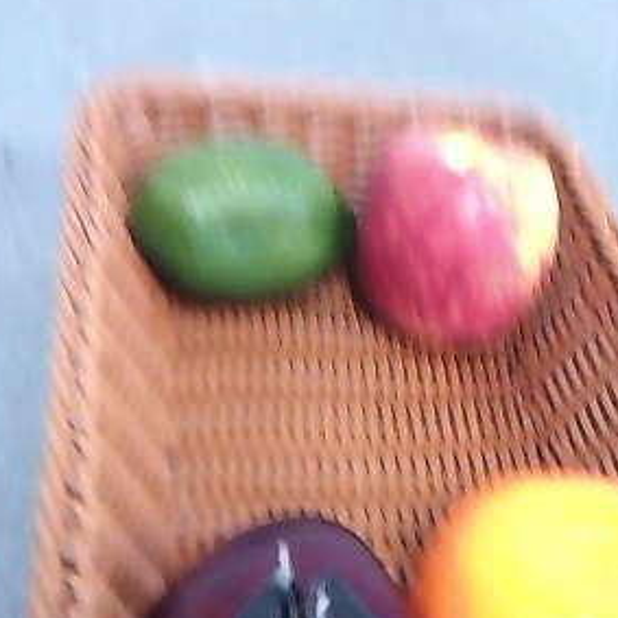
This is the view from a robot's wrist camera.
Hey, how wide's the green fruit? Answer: about 56 mm
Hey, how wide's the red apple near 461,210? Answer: about 69 mm
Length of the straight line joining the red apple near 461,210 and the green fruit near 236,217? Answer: about 77 mm
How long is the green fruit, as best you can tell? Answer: about 82 mm
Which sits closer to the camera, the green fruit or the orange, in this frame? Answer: the orange
